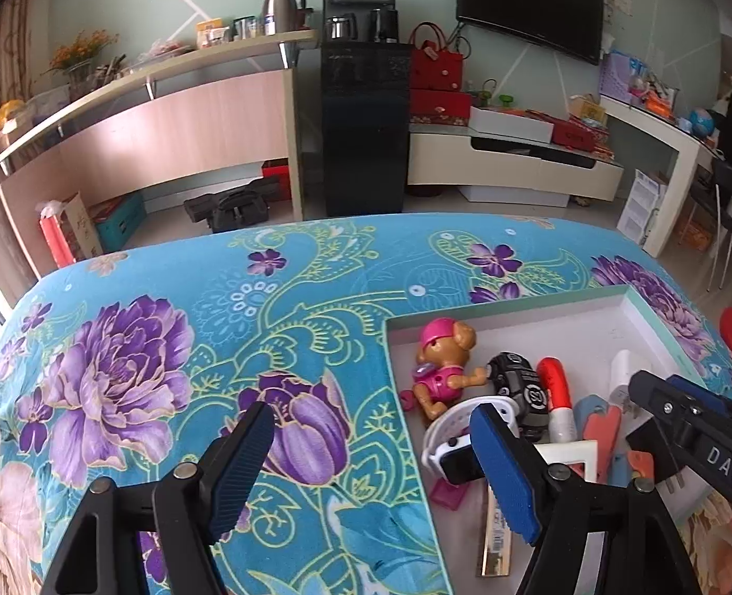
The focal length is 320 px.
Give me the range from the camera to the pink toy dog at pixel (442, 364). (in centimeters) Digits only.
20.8
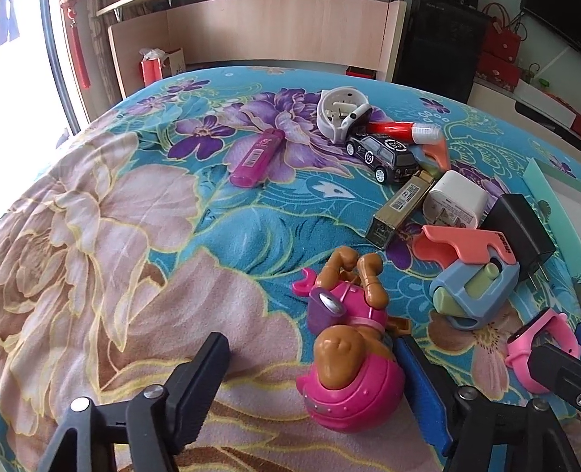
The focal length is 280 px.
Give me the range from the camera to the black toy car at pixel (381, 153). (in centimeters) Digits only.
19.6
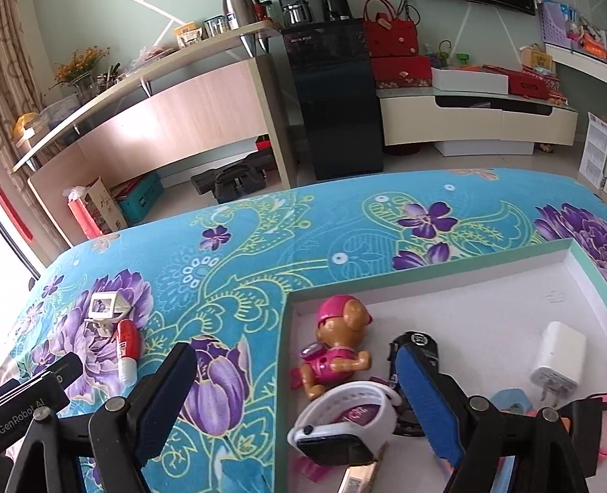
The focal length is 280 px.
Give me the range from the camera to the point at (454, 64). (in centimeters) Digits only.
115.1
